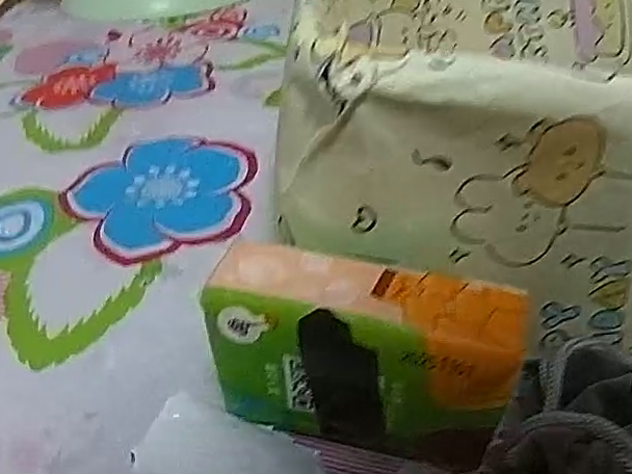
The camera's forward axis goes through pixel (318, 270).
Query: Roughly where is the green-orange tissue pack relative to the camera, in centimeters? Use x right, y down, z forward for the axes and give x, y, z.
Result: (0.8, 0.7, 13.4)
